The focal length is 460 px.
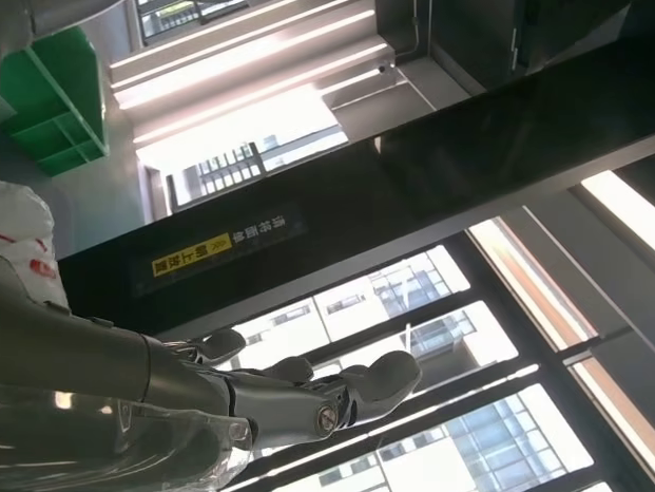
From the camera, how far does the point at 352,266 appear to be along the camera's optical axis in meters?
0.502

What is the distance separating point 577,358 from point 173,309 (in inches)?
102.44

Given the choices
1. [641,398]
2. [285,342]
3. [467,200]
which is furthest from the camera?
[285,342]

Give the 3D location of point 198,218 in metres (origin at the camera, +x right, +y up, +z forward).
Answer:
(-0.155, 0.034, 0.537)

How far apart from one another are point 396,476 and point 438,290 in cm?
116.9

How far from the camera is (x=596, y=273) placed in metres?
2.489

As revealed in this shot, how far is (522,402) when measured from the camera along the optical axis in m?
2.558

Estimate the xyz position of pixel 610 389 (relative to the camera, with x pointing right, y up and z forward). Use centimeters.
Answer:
(143.0, -72.7, 238.7)

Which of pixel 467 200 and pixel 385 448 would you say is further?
pixel 385 448

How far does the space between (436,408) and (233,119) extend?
2731 millimetres

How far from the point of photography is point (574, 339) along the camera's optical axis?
2.620 m

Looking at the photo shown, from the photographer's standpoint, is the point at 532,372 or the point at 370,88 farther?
the point at 370,88

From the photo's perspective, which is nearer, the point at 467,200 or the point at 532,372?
the point at 467,200

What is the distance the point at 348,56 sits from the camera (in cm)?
360.4

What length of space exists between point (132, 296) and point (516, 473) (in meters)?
2.501

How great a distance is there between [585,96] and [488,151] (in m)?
0.132

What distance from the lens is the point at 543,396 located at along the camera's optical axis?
254.4 cm

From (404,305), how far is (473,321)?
1.445 feet

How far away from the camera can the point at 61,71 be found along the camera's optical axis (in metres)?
0.692

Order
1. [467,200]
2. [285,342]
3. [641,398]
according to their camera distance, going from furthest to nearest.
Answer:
[285,342], [641,398], [467,200]

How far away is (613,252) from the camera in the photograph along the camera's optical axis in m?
2.529

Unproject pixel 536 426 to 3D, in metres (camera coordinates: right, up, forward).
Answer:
(1.108, -0.960, 2.480)

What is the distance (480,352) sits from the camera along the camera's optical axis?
277.0 cm
